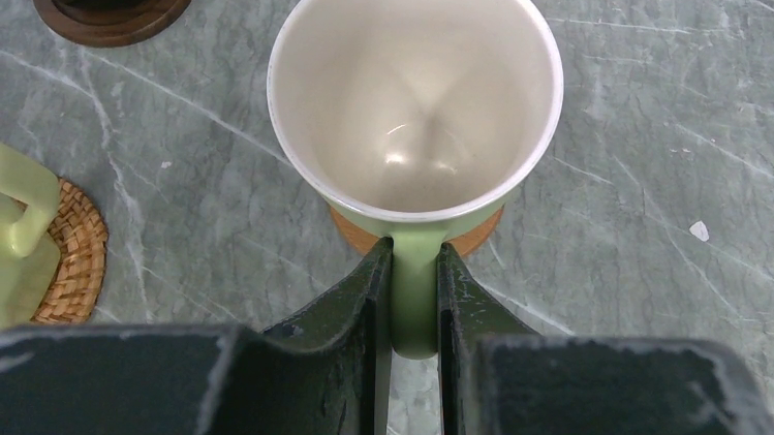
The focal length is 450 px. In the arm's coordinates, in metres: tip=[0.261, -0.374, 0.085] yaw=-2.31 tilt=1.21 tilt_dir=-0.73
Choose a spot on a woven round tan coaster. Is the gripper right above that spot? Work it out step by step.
Woven round tan coaster: pixel (78, 228)
Where the gripper would land: (418, 248)
Offset right in the picture ≈ -0.168 m
Offset up in the picture ≈ 0.019 m
Picture right, in the arm's axes = (cos(yaw), sin(yaw)) = (cos(-2.31), sin(-2.31)) = (-0.674, -0.739)
Picture up, in the arm's axes = (-sin(yaw), cos(yaw)) = (0.739, -0.674)
Move = offset right × picture right + offset up × picture up = -0.168 × (-0.674, -0.739) + 0.019 × (0.739, -0.674) = (0.127, 0.111) m
New position = tip + move = (0.261, -0.374) + (0.127, 0.111) = (0.388, -0.263) m
Length of the move = √(0.127² + 0.111²) = 0.169 m
Lined up (within 0.02 m)? 0.169 ≥ 0.02, so no
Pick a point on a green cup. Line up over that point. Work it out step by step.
Green cup: pixel (414, 68)
Where the gripper would land: (418, 248)
Offset right in the picture ≈ -0.003 m
Offset up in the picture ≈ 0.066 m
Picture right, in the arm's axes = (cos(yaw), sin(yaw)) = (cos(-2.31), sin(-2.31)) = (-0.674, -0.739)
Picture up, in the arm's axes = (-sin(yaw), cos(yaw)) = (0.739, -0.674)
Move = offset right × picture right + offset up × picture up = -0.003 × (-0.674, -0.739) + 0.066 × (0.739, -0.674) = (0.051, -0.042) m
New position = tip + move = (0.261, -0.374) + (0.051, -0.042) = (0.312, -0.416) m
Length of the move = √(0.051² + (-0.042)²) = 0.066 m
Lined up before the move (within 0.02 m)? 0.066 ≥ 0.02, so no
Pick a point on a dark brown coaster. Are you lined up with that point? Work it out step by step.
Dark brown coaster: pixel (120, 27)
Where the gripper would land: (418, 248)
Offset right in the picture ≈ -0.168 m
Offset up in the picture ≈ 0.130 m
Picture right, in the arm's axes = (cos(yaw), sin(yaw)) = (cos(-2.31), sin(-2.31)) = (-0.674, -0.739)
Picture up, in the arm's axes = (-sin(yaw), cos(yaw)) = (0.739, -0.674)
Move = offset right × picture right + offset up × picture up = -0.168 × (-0.674, -0.739) + 0.130 × (0.739, -0.674) = (0.209, 0.037) m
New position = tip + move = (0.261, -0.374) + (0.209, 0.037) = (0.470, -0.337) m
Length of the move = √(0.209² + 0.037²) = 0.212 m
Lined up (within 0.02 m)? 0.212 ≥ 0.02, so no
